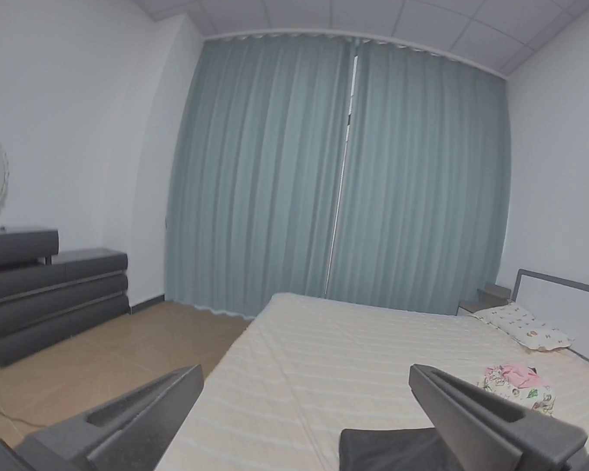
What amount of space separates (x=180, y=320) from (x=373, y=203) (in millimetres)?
1957

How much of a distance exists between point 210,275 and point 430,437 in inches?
81.15

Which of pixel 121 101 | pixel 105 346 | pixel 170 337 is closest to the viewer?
pixel 105 346

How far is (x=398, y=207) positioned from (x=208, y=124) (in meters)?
1.94

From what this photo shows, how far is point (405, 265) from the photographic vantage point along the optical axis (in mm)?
1826

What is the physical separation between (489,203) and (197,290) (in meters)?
2.96

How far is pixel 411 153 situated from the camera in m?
1.80

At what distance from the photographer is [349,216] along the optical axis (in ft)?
6.19

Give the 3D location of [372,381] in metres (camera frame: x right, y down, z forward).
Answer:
(0.267, 0.500, 0.655)

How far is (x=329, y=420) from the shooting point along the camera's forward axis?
471 mm

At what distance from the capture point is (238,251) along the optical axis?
2.03 m

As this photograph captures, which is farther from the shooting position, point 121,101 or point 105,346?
point 121,101

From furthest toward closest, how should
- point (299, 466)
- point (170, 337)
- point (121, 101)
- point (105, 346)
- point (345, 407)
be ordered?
point (121, 101), point (170, 337), point (105, 346), point (345, 407), point (299, 466)

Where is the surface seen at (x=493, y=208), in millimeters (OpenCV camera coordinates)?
(1874, -306, 1698)

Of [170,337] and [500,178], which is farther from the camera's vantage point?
[500,178]

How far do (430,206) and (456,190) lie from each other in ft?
0.99

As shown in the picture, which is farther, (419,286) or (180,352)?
(419,286)

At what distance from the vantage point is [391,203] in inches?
72.33

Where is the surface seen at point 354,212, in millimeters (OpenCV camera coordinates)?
(508, -198, 1881)

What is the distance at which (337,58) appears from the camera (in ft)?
6.09

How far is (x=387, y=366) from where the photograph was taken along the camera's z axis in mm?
754

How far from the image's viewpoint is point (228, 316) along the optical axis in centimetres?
201.6

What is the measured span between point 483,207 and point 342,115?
1550 millimetres
